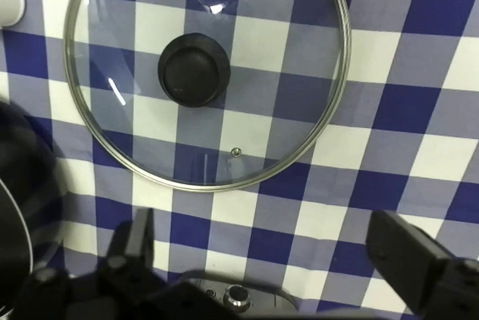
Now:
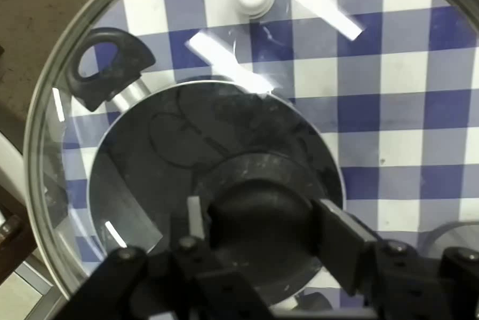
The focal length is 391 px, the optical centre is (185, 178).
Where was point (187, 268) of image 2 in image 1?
on the gripper
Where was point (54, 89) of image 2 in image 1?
out of view
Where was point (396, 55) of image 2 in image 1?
[142, 97]
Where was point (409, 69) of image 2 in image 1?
[155, 114]
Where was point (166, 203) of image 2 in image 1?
out of view
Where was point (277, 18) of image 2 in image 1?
[24, 28]
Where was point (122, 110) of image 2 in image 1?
out of view
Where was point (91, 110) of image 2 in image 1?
out of view
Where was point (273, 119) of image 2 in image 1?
moved
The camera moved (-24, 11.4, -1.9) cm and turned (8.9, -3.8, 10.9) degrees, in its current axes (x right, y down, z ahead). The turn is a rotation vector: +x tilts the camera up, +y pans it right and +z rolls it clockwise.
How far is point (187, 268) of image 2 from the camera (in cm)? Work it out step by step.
Match in image 1: it moves with the camera, so can't triangulate
Estimated depth: about 11.2 cm
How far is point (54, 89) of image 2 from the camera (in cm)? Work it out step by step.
Match in image 1: out of view, so can't triangulate
Estimated depth: about 21.0 cm
